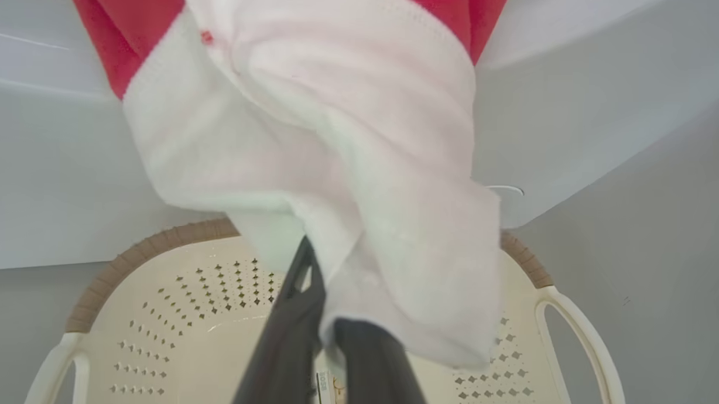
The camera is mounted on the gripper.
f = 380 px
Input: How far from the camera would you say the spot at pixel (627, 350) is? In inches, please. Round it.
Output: 17
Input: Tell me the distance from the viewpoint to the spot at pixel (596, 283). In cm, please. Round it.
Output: 46
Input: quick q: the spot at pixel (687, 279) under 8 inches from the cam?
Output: no
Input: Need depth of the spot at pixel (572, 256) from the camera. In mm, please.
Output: 469
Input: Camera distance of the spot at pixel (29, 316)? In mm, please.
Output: 316
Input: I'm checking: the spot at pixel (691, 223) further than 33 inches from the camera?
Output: no
